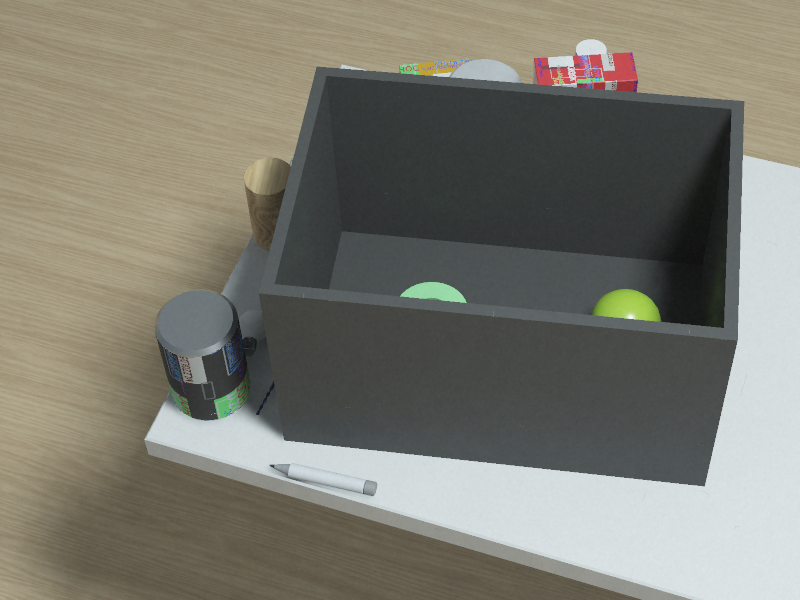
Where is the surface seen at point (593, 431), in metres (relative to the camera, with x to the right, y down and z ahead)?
(0.166, 0.113, 1.372)

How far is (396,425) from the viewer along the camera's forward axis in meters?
1.41

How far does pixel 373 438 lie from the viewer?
143.4cm

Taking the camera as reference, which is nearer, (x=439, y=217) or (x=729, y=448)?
(x=729, y=448)

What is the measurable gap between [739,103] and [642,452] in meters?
0.32

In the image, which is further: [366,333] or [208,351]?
[208,351]

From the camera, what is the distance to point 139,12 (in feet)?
9.21

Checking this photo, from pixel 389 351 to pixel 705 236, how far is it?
14.92 inches

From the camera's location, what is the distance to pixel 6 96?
269.1cm

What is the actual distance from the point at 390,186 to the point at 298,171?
19.2cm

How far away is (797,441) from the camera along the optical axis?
1.44 m

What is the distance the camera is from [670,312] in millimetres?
1529

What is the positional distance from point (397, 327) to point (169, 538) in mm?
973

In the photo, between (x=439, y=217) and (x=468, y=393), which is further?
(x=439, y=217)

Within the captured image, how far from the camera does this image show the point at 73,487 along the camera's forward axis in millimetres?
2220

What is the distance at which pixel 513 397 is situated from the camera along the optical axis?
1.35 m

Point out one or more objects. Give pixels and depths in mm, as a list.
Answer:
- cylinder (265,196): 1529 mm
- can (203,354): 1391 mm

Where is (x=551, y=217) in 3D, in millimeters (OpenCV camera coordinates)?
(146, -79, 1541)
